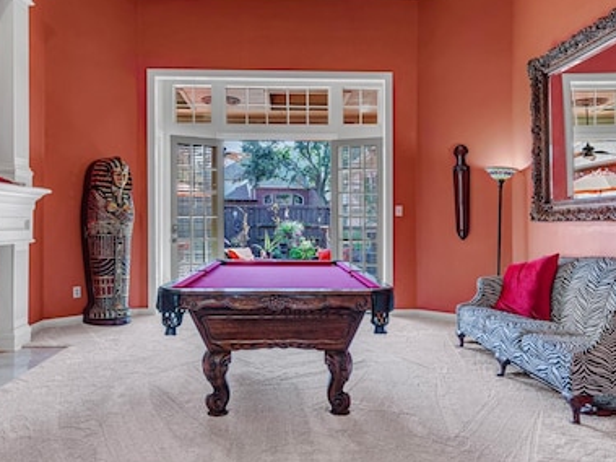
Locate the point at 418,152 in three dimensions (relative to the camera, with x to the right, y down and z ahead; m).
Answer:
(1.26, -0.90, 6.35)

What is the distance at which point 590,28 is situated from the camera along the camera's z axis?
166 inches

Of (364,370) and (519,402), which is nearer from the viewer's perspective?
(519,402)

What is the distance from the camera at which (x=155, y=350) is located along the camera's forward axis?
450cm

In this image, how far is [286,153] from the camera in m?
15.9

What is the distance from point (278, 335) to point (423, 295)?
3.69 m

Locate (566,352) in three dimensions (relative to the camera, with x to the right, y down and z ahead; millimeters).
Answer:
(1454, 683, 3161)

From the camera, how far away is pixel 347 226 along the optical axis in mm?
6637

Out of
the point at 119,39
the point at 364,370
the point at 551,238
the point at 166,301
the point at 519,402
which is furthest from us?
the point at 119,39

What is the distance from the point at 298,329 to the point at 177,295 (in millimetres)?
660

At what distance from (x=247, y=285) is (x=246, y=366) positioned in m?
1.17

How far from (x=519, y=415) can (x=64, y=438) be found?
8.00ft

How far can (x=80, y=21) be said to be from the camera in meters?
5.69

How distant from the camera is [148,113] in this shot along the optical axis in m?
6.20

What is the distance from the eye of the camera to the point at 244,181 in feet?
51.7

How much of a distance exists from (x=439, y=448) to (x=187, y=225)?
448 cm

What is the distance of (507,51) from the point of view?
5.81 metres

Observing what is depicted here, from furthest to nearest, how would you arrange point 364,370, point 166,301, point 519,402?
point 364,370, point 519,402, point 166,301

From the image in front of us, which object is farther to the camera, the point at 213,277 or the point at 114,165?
the point at 114,165

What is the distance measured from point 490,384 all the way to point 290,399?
54.4 inches

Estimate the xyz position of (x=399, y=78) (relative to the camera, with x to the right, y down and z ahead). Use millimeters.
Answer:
(1038, -1745, 6371)

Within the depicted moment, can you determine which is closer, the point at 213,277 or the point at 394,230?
the point at 213,277

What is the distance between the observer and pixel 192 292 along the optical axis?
273 cm
